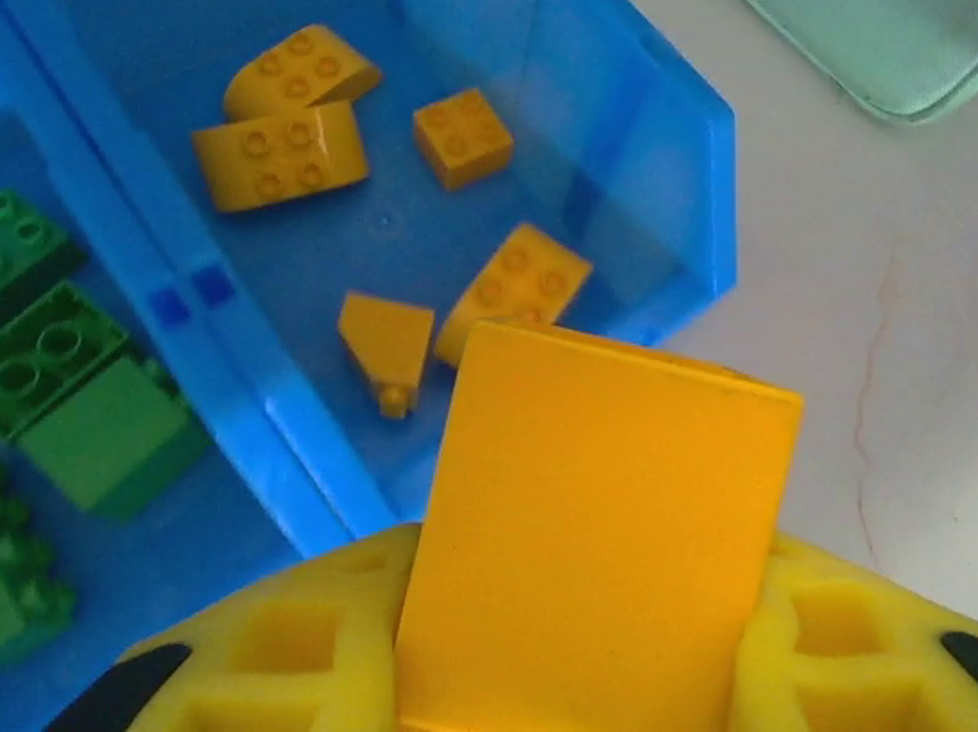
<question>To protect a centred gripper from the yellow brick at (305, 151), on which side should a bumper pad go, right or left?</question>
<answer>left</answer>
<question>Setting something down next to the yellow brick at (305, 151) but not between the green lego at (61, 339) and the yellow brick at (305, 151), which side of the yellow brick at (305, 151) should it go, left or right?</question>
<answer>right</answer>
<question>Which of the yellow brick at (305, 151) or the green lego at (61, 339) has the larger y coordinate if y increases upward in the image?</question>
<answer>the yellow brick</answer>
